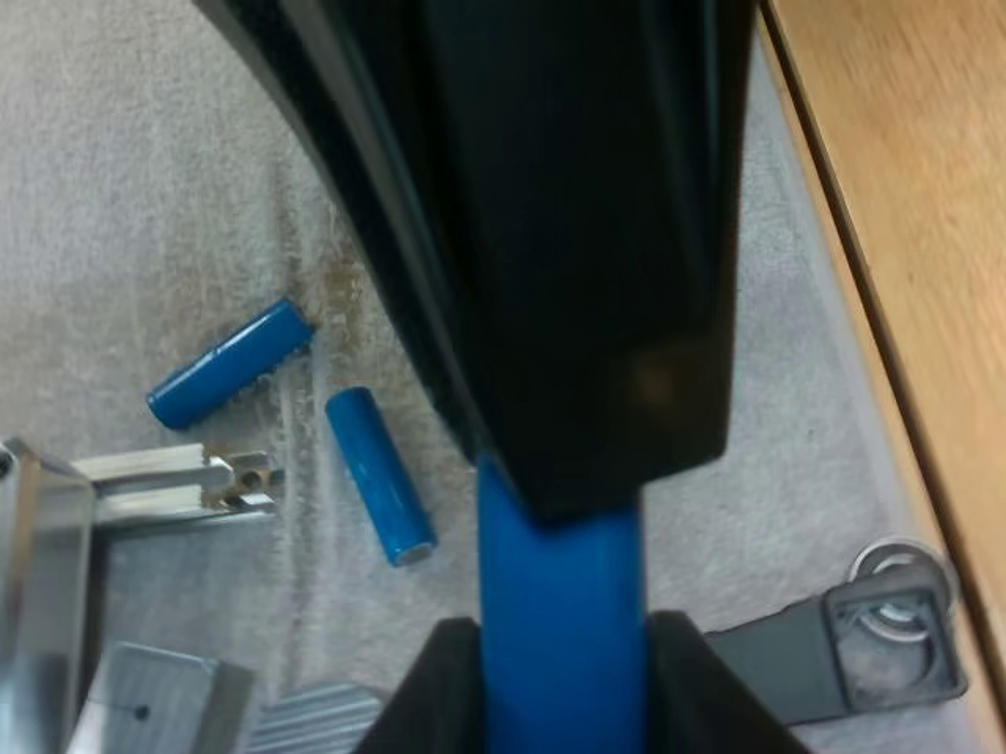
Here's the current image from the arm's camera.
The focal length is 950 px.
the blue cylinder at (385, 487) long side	0.066 meters
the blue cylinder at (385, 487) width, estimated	0.017 meters
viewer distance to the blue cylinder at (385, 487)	0.329 meters
